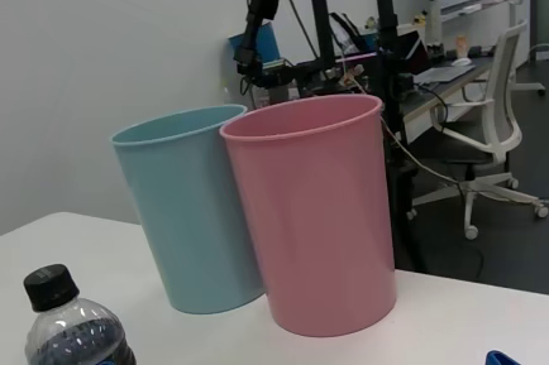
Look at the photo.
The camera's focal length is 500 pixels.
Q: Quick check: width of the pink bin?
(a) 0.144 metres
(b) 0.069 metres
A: a
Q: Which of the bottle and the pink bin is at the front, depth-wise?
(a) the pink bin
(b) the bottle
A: b
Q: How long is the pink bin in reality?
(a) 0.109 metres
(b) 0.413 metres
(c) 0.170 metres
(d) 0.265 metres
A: d
